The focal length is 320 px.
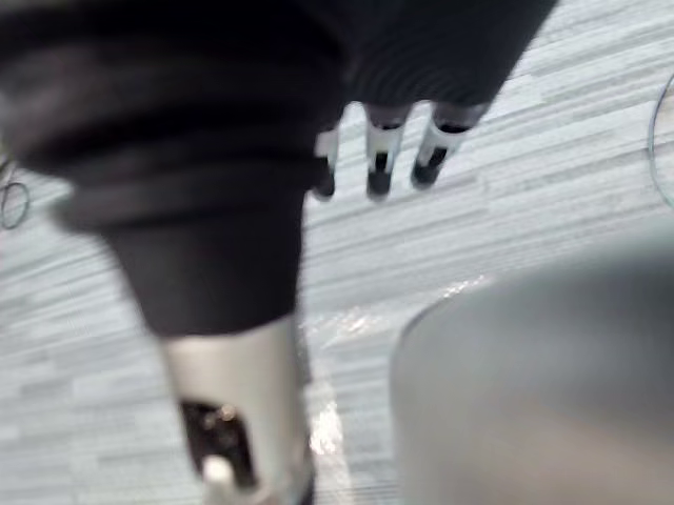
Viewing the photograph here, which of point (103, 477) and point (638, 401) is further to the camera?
point (103, 477)

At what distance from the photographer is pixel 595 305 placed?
15.5 centimetres

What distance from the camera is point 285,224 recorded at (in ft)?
0.165

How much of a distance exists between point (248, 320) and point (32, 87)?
38mm

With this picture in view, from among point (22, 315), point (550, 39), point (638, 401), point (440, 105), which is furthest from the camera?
point (22, 315)

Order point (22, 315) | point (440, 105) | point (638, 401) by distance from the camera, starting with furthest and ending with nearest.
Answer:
1. point (22, 315)
2. point (638, 401)
3. point (440, 105)

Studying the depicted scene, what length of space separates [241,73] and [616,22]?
3.145 ft

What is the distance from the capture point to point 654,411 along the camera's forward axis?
0.117 meters

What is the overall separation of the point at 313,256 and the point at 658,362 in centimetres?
62.6

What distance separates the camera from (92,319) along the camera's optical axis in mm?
915

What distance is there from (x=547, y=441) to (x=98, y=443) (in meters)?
1.012

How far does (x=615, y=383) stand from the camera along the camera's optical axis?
12.9 cm

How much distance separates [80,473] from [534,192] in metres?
1.233

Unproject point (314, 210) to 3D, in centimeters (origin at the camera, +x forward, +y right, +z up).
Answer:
(75.7, -3.3, 12.9)

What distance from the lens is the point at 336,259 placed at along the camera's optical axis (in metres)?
0.701

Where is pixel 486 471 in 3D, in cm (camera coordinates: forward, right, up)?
(15.8, 8.0, -10.5)

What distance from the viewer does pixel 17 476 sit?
86.4cm

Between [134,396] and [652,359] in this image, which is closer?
[652,359]

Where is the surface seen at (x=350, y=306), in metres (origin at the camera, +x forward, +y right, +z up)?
(0.659, 0.047, -0.089)

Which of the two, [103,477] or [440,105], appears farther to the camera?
[103,477]

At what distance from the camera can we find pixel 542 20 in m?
0.065

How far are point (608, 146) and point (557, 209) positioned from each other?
0.488ft

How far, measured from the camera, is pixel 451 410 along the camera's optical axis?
0.181 m
